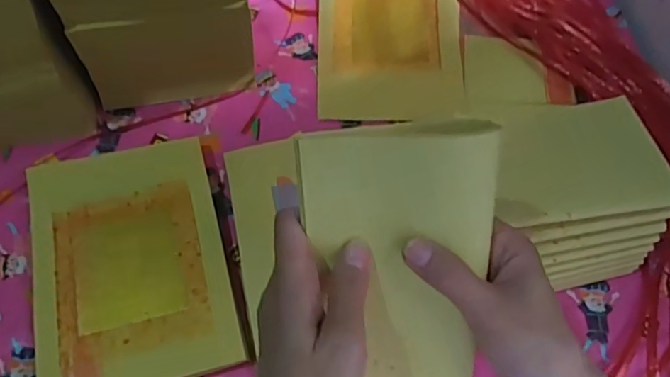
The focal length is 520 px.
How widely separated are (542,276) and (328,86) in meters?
0.36

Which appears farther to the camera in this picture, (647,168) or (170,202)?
(170,202)

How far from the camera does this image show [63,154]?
1.763 feet

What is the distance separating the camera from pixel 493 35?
2.068ft

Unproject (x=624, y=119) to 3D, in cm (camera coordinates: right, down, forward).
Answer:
(25.1, -5.9, 45.2)

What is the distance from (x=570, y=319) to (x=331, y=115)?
1.028 ft

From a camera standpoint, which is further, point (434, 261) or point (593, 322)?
point (593, 322)

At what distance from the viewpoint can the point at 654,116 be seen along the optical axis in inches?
21.02

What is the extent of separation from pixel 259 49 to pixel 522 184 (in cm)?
32.7

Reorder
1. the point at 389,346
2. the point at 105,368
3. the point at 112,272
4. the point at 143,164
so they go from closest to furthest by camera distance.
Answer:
the point at 389,346
the point at 105,368
the point at 112,272
the point at 143,164

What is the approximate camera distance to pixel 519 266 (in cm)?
28.6

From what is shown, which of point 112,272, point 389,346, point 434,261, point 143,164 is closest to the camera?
point 434,261

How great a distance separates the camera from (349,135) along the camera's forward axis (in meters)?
0.27

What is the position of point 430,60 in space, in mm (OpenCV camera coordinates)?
(109, -142, 604)

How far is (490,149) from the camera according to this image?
0.889 feet

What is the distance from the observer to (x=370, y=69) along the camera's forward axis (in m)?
0.60

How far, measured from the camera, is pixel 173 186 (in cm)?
49.9

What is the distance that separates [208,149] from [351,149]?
303 millimetres

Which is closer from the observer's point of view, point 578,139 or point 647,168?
point 647,168

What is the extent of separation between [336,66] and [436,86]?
0.11 m

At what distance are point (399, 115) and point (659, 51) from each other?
31.8cm

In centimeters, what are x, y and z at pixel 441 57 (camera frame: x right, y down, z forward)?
(12.1, -14.7, 60.6)

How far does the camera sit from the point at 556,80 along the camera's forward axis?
1.921 ft
